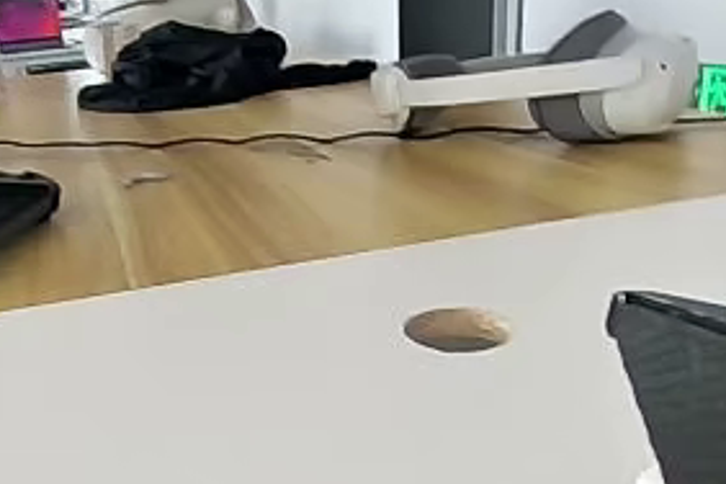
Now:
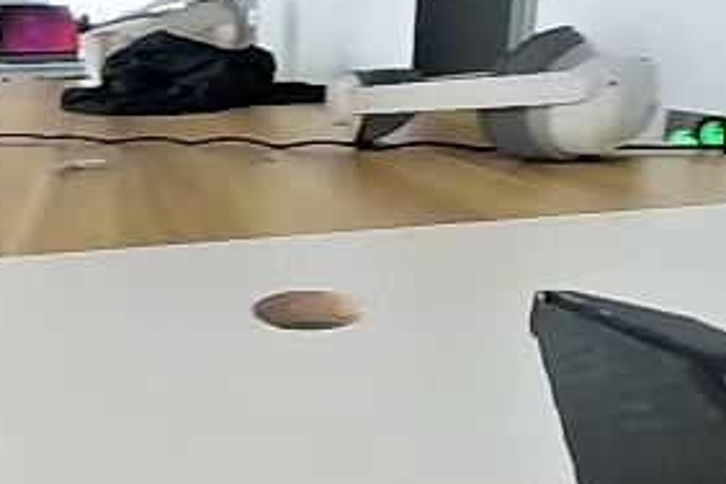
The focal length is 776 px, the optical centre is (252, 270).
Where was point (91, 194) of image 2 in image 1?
[170, 208]
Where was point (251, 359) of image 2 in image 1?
[433, 383]
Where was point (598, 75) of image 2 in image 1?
[648, 59]
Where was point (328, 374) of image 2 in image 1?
[512, 394]
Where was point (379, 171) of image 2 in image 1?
[434, 163]
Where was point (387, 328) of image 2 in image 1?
[527, 343]
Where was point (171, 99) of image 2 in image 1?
[190, 91]
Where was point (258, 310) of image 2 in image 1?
[408, 332]
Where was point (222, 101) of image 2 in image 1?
[242, 91]
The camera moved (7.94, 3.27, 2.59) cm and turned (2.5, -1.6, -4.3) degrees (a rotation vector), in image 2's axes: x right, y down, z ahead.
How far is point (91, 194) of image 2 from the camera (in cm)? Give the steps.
Match in image 1: (170, 208)
Lens distortion: small
With the camera's turn undone = (170, 208) rotated by (-2.5, 1.6, 4.3) degrees = (196, 237)
Parallax in x = 196 - 91 = 105 px
Pixels from centre = 196 - 252 = -56 px
Depth = (focal length * move right - pixels from centre * move ahead) / parallax = (776 * 7.94 - (-56) * 2.59) / 105 = (6161.44 - (-145.04)) / 105 = 6306.48 / 105 = 60.1 cm
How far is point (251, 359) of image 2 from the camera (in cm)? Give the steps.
Match in image 1: (433, 383)
Lens distortion: small
With the camera's turn undone = (433, 383) rotated by (-2.5, 1.6, 4.3) degrees = (447, 433)
Parallax in x = 447 - 251 = 196 px
Pixels from centre = 447 - 252 = 195 px
Depth = (focal length * move right - pixels from centre * move ahead) / parallax = (776 * 7.94 - 195 * 2.59) / 196 = (6161.44 - 505.05) / 196 = 5656.39 / 196 = 28.9 cm
